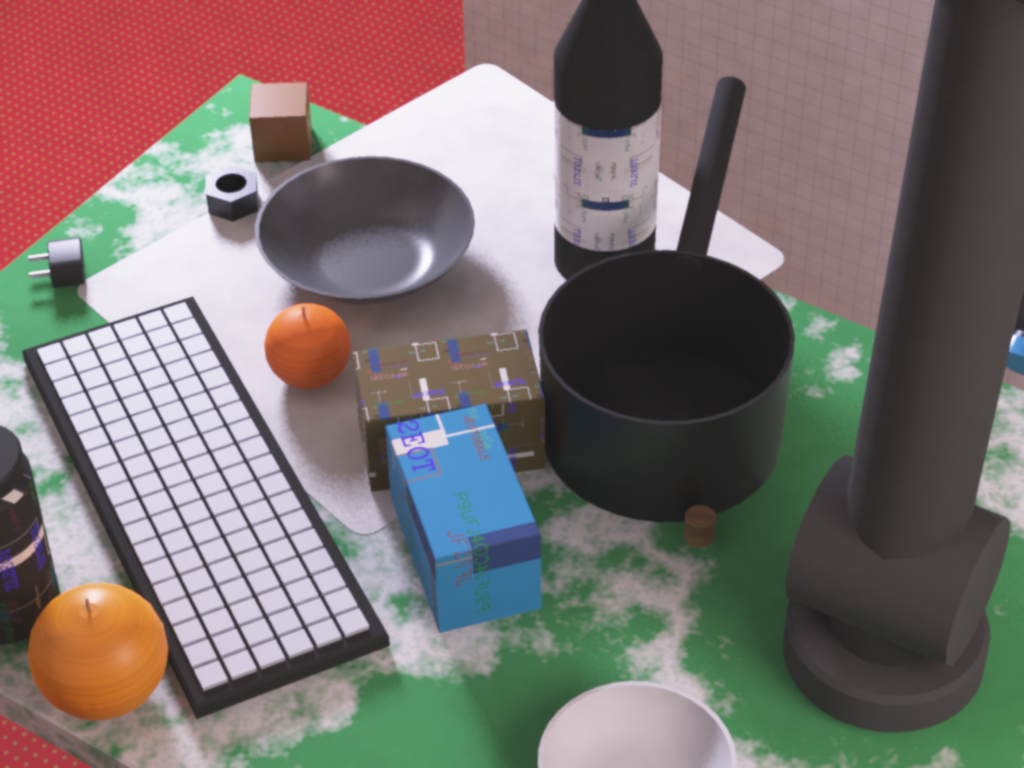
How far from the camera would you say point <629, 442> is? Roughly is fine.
Point <629, 442> sits about 5 ft away.
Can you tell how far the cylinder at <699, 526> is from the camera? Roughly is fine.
I'd estimate 5 ft.
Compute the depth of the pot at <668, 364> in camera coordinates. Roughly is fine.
Around 5 ft.
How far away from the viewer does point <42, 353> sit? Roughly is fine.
5 ft or so.
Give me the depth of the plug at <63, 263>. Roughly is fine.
6 ft.
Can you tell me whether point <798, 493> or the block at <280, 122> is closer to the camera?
point <798, 493>
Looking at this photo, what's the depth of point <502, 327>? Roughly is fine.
Around 5 ft.
